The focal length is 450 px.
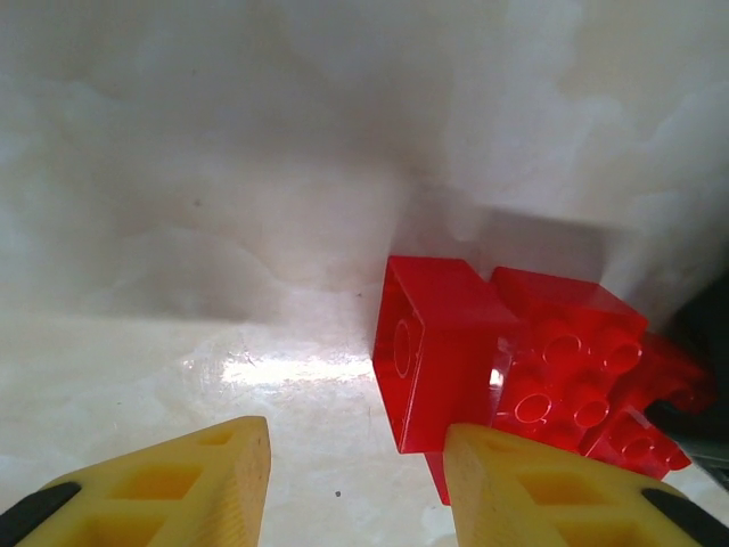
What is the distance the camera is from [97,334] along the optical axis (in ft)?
0.34

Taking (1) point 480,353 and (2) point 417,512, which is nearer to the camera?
(1) point 480,353

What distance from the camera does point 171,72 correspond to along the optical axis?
83 mm

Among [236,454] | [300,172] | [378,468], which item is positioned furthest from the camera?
[378,468]

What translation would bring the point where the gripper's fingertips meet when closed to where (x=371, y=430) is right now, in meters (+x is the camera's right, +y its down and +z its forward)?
(0.003, 0.010, 0.036)

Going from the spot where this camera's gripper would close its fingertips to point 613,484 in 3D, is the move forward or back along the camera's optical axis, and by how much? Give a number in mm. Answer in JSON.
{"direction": "back", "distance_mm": 29}

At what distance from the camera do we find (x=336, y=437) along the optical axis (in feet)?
0.42

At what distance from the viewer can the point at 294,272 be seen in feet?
0.34

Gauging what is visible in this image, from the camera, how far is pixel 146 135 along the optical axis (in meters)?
0.09

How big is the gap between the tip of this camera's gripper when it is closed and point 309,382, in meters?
0.03

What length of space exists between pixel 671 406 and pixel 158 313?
123 mm

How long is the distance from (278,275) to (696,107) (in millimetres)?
103

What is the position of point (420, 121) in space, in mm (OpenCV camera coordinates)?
(13, -33, 93)

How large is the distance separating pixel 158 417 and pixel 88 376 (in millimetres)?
20

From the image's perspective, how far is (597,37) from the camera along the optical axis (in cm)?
9.1

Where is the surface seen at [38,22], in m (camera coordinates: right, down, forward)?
(-0.055, -0.044, 0.077)

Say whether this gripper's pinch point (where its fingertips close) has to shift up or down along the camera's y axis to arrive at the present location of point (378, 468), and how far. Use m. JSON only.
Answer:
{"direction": "down", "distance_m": 0.025}

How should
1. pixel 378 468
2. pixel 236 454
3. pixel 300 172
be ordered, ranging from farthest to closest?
pixel 378 468 > pixel 300 172 > pixel 236 454

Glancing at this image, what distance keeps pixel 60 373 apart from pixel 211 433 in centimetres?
5.2

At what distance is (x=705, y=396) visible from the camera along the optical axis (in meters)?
0.11

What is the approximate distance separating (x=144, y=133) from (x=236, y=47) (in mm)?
25

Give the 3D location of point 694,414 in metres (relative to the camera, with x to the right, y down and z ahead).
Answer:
(0.078, 0.032, 0.102)

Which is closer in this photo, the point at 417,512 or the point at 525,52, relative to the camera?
the point at 525,52

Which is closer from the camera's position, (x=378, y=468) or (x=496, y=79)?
(x=496, y=79)

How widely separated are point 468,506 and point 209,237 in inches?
2.93

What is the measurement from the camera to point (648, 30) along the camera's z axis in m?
0.09

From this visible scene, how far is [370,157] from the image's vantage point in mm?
95
